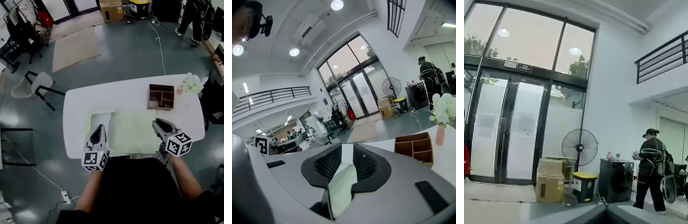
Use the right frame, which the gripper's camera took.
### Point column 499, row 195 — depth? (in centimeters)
232.3 cm

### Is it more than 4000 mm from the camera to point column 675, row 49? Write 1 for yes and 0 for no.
0

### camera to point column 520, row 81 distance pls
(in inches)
133.4 in

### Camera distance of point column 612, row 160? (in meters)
2.740 m

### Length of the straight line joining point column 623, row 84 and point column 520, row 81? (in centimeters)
255.2 cm

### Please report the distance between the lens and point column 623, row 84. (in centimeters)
383.1 cm

